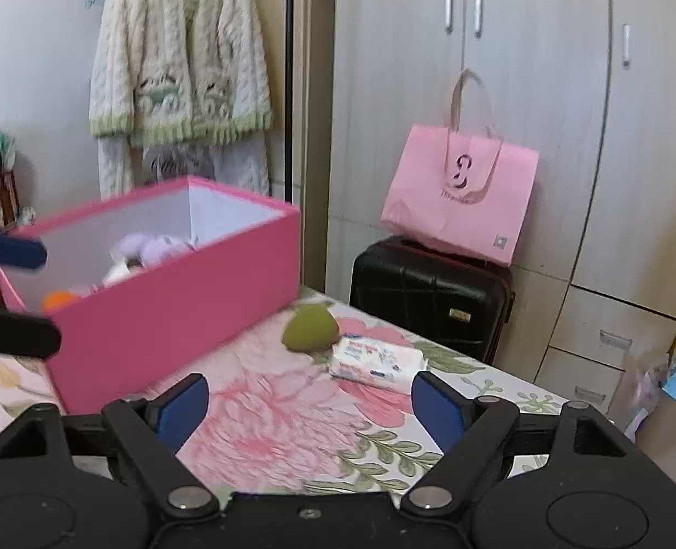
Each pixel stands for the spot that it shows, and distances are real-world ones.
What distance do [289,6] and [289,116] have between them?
0.867ft

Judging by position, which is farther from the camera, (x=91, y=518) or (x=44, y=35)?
(x=44, y=35)

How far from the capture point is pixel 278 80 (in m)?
1.213

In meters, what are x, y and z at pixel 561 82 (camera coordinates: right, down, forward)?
(0.508, -0.432, 0.744)

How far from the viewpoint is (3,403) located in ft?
0.857

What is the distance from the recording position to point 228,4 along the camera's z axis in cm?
100.3

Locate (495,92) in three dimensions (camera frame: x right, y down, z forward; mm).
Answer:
(372, -423, 834)

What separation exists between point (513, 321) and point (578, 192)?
0.386m

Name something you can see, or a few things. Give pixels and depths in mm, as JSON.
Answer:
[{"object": "purple plush", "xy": [149, 247], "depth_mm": 376}, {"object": "open pink box", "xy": [172, 305], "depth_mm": 316}, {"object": "black suitcase", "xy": [429, 294], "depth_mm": 859}, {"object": "knitted cardigan", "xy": [177, 48], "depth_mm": 940}, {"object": "green pear-shaped soft toy", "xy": [310, 329], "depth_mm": 375}, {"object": "pink tote bag", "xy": [461, 196], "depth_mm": 853}]

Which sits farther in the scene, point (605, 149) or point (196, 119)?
point (196, 119)

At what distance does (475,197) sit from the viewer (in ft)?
2.749

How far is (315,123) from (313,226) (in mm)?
368

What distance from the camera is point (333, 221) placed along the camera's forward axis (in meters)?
1.199

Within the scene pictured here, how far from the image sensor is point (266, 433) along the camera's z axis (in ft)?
0.956

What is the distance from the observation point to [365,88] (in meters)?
0.991

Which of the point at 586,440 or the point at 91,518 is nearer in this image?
the point at 91,518

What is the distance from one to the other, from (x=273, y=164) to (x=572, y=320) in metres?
1.070

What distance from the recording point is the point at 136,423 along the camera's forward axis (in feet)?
0.252
